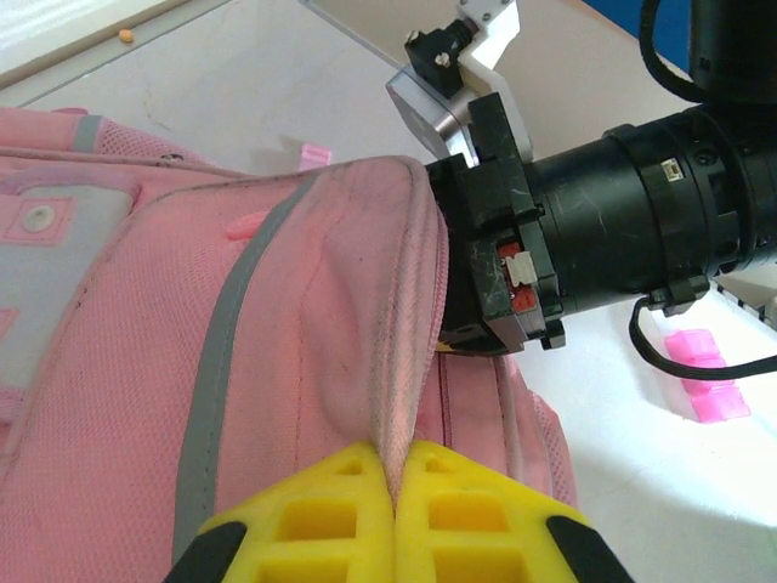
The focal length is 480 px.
Prompt: What's the grasp width for the small pink block near (724, 403)? Give it in cm.
Response: 2.6cm.

